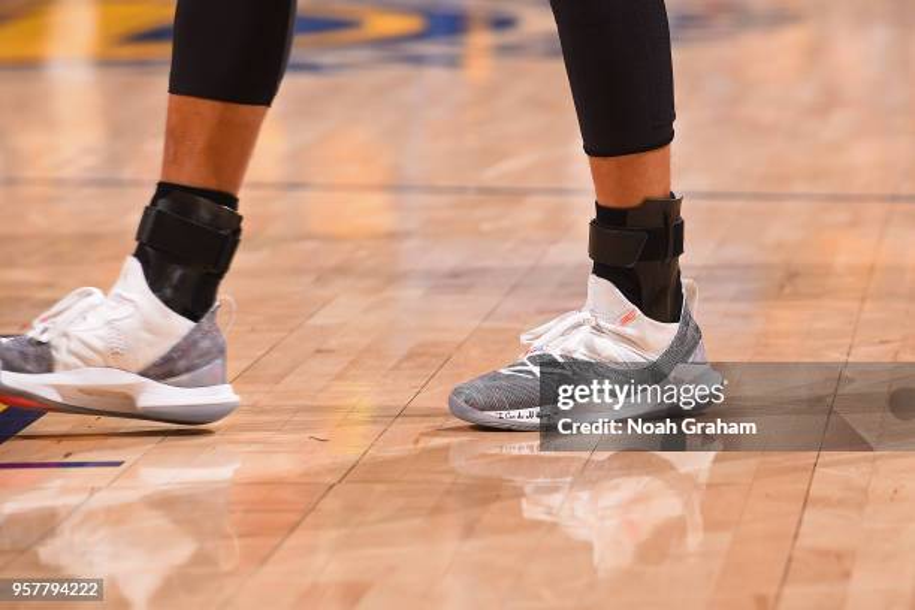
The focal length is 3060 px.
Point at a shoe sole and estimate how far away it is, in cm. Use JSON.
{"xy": [533, 423], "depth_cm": 335.4}
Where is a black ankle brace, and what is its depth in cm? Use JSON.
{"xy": [187, 250], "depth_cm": 336.2}
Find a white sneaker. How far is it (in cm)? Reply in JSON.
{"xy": [595, 353], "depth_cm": 339.7}
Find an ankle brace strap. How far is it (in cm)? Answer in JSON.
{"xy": [189, 239], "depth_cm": 336.0}
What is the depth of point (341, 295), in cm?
419.0
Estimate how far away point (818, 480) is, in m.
3.127
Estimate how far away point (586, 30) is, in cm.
333.1
